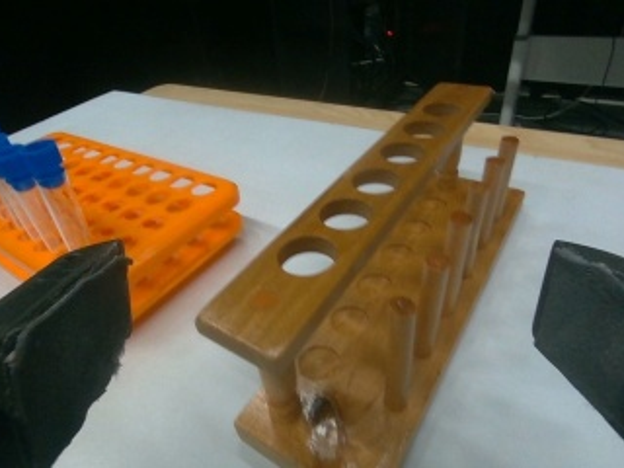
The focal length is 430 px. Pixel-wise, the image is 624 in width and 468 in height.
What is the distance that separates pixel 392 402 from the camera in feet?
0.587

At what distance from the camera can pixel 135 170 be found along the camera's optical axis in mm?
321

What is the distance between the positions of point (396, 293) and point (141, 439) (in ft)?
0.486

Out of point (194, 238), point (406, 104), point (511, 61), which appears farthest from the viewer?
point (406, 104)

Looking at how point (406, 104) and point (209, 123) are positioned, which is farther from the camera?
point (406, 104)

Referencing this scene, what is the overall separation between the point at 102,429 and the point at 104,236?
0.108m

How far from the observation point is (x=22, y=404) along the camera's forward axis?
5.5cm

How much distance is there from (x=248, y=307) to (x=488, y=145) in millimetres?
372

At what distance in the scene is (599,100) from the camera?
1841mm

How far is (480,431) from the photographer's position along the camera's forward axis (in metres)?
0.187

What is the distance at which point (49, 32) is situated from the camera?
96.5cm

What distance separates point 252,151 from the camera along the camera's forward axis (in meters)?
0.431

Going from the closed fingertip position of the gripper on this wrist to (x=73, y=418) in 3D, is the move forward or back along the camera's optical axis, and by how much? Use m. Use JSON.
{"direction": "back", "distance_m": 0.046}

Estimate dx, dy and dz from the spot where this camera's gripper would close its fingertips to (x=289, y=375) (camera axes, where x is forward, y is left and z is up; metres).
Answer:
(0.046, 0.011, -0.047)

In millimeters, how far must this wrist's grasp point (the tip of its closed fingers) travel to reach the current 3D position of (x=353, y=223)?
207

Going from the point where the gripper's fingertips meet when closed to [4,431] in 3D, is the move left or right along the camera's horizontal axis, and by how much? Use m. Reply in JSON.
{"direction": "left", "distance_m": 0.045}

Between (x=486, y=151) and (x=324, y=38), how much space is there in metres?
1.274

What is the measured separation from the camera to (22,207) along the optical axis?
0.212 meters

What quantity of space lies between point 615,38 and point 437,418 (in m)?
1.602

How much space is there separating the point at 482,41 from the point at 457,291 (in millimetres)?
2047

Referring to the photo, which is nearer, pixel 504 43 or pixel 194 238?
pixel 194 238

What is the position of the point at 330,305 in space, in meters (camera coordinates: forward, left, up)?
(0.145, -0.006, -0.024)

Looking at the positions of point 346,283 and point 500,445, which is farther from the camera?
point 500,445

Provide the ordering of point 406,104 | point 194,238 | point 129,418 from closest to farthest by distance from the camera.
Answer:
point 129,418 < point 194,238 < point 406,104

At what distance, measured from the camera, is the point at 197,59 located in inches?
58.61

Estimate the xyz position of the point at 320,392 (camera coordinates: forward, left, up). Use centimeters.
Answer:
(19.2, -0.4, -7.2)

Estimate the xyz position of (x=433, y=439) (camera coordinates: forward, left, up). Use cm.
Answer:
(18.6, -5.2, -8.9)
